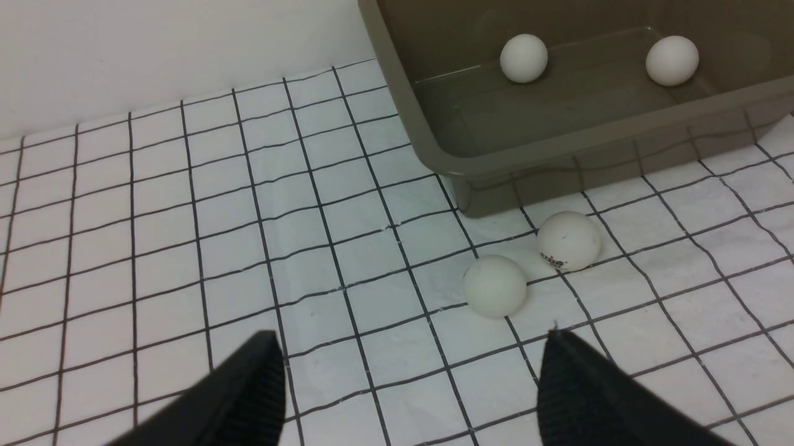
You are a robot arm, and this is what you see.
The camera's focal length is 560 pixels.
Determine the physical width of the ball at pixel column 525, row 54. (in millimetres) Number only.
40
